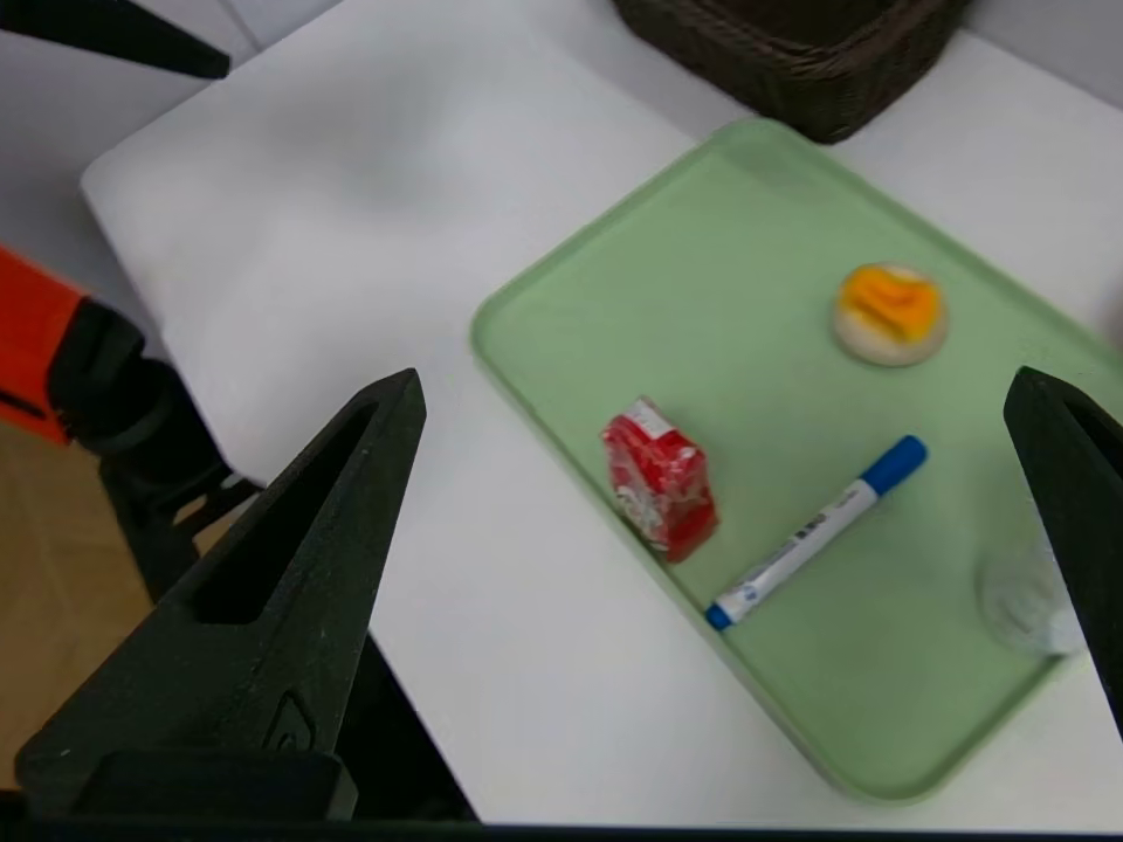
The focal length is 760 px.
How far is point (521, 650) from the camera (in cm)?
40.4
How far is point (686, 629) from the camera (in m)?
0.394
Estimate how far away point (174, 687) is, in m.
0.066
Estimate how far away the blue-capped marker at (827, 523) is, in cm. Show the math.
True size ≈ 14.6 cm
Opposite edges: (710, 624), (921, 443)
Size in the image = √((921 - 710)² + (624 - 443)²) = 278 px
Depth = focal length × true size / size in the image = 760 × 14.6 / 278 = 39.9 cm
